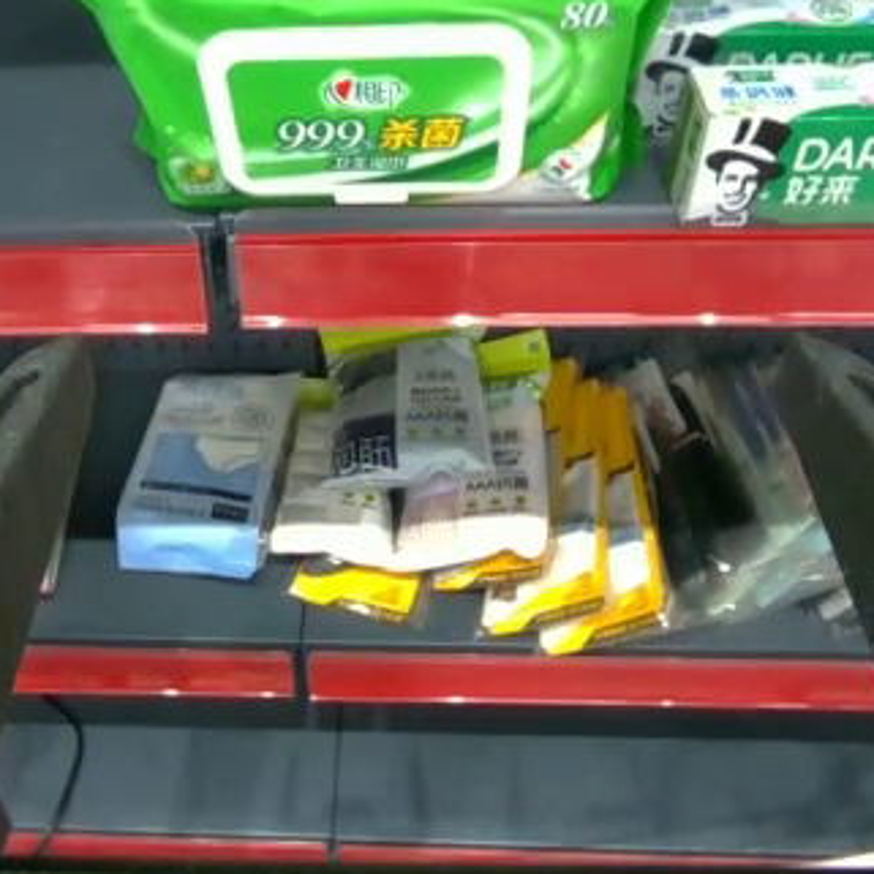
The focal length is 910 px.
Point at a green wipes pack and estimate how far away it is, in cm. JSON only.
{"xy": [379, 55], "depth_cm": 31.3}
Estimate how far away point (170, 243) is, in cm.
39.2
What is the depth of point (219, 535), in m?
0.731
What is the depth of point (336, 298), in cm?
38.7
